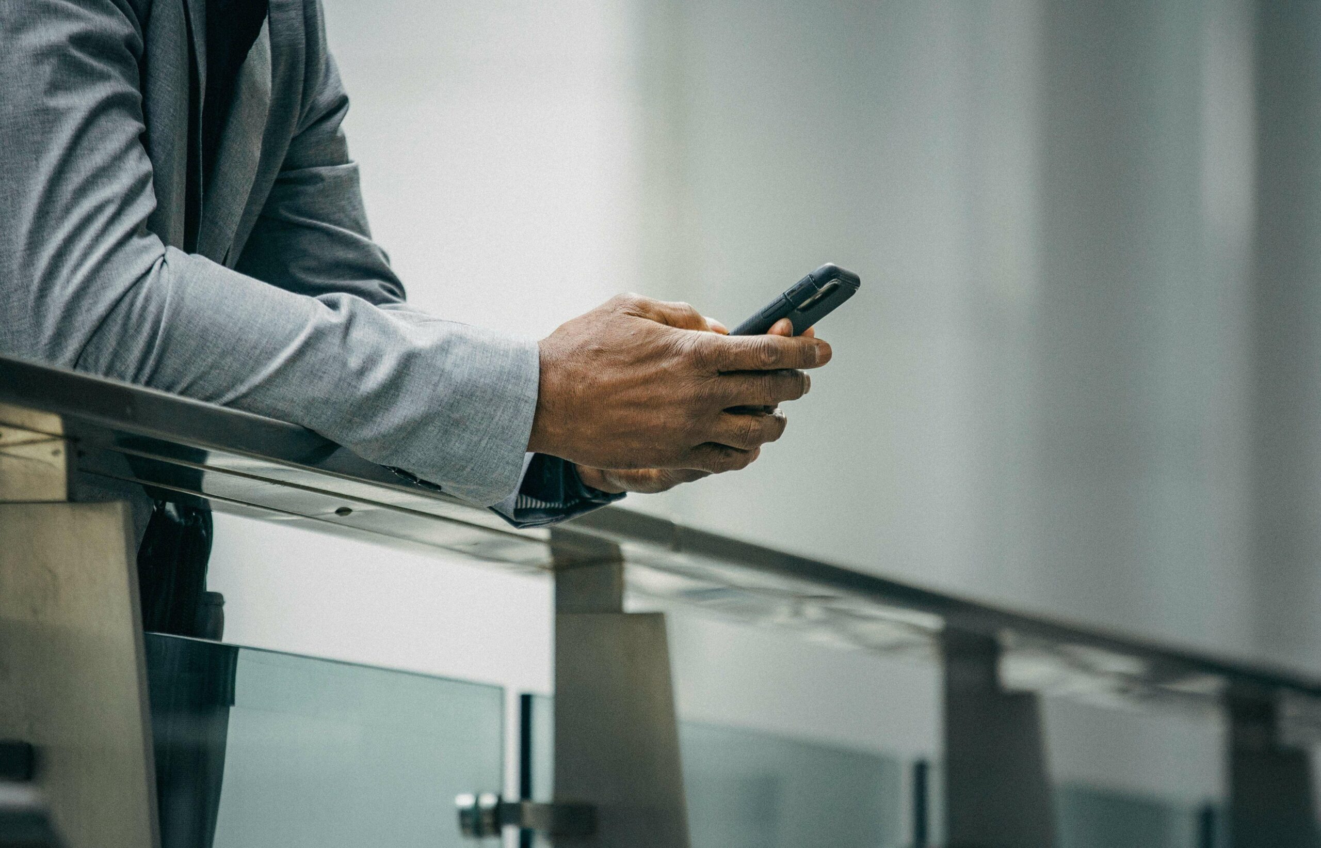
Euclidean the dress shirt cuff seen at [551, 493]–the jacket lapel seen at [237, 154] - 33.1cm
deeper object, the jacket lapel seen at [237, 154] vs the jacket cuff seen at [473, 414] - the jacket lapel
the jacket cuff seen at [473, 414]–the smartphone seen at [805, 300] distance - 22.5cm
